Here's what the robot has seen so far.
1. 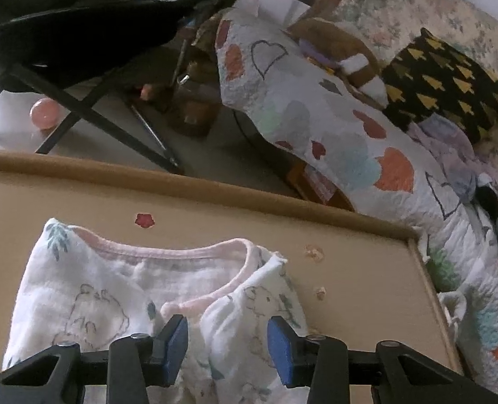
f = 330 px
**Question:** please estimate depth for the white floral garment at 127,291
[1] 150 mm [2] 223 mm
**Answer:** [1]

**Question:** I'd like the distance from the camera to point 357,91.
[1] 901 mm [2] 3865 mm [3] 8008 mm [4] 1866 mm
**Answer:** [1]

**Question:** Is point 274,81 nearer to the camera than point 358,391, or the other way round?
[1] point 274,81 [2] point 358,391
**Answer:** [2]

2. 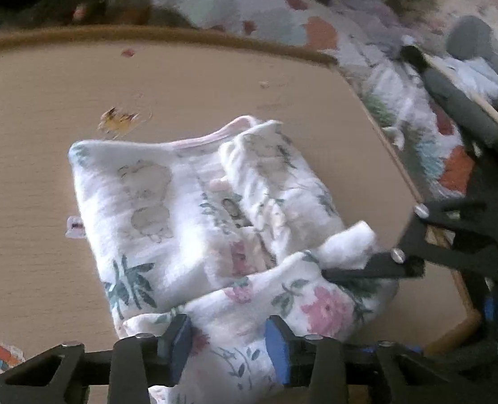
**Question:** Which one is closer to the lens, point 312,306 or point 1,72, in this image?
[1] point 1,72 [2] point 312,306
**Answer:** [2]

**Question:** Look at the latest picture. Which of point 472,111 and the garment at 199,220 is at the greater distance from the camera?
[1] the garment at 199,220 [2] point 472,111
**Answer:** [2]

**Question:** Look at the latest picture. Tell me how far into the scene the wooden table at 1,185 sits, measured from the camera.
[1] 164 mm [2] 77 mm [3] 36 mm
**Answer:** [1]

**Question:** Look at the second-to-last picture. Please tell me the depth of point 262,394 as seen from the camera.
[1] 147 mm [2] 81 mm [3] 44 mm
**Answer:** [1]

